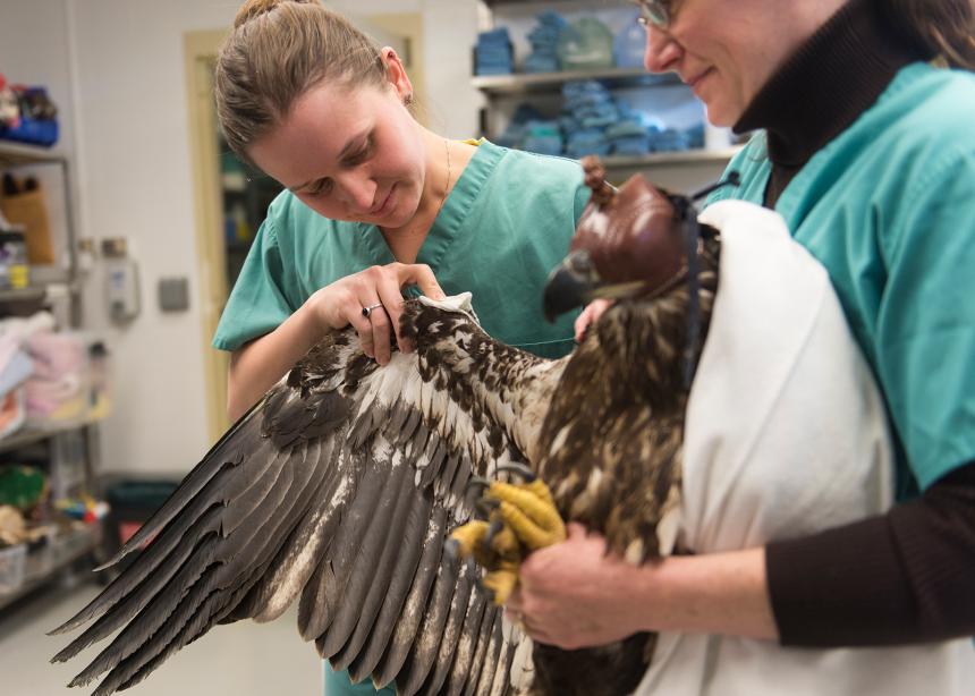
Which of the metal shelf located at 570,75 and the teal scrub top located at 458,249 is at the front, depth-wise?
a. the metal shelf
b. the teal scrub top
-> b.
